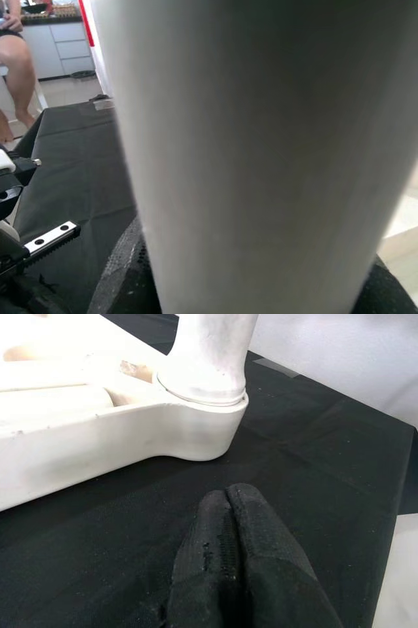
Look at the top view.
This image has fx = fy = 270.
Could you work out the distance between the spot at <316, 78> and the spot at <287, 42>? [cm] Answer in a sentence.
From the spot at <316, 78> to the spot at <287, 42> it is 0.7 cm.
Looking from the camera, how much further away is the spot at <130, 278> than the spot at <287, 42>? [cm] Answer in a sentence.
Behind the spot at <287, 42>, at a greater camera distance, sits the spot at <130, 278>, by 2.6 cm.
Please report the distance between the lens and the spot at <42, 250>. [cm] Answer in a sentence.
The z-distance from the camera to the spot at <42, 250> is 22.4 cm.
